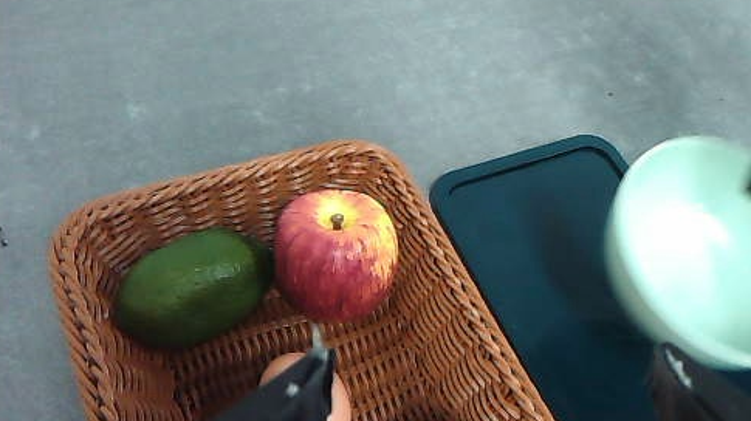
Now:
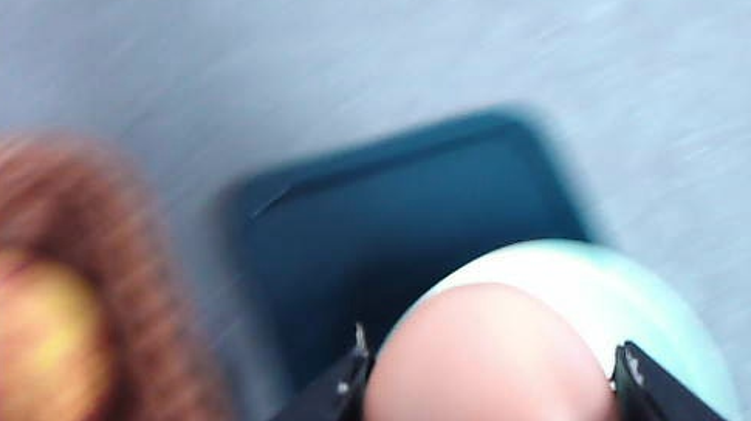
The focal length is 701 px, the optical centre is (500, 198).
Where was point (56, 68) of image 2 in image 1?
[328, 125]
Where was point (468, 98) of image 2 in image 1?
[562, 131]
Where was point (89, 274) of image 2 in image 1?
[385, 203]
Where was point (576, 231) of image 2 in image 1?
hidden
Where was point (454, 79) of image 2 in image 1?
[552, 121]
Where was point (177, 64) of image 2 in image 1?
[391, 120]
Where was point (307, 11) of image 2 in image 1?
[459, 89]
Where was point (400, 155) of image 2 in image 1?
[525, 163]
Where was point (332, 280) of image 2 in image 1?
[495, 230]
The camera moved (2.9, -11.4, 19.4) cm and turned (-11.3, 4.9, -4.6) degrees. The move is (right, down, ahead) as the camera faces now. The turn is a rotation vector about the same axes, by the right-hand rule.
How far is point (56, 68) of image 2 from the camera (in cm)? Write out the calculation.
Same point in image 1: (328, 125)
Lens distortion: small
With the camera's turn undone = (328, 125) rotated by (11.3, -4.9, 4.6) degrees = (266, -41)
Disparity in x = 266 - 56 = 210 px
Pixels from centre = 266 - 500 = -234 px
Depth = (focal length * move right - pixels from centre * move ahead) / disparity = (701 * 2.9 - (-234) * 19.4) / 210 = (2032.9 - (-4539.6)) / 210 = 6572.5 / 210 = 31.3 cm
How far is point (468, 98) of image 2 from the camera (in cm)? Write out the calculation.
Same point in image 1: (562, 131)
Lens distortion: small
With the camera's turn undone = (562, 131) rotated by (11.3, -4.9, 4.6) degrees = (514, -9)
Disparity in y = -9 - 98 = -107 px
Pixels from centre = -9 - 198 = -207 px
Depth = (focal length * move down - pixels from centre * move ahead) / disparity = (701 * (-11.4) - (-207) * 19.4) / (-107) = (-7991.4 - (-4015.8)) / (-107) = -3975.6 / (-107) = 37.2 cm
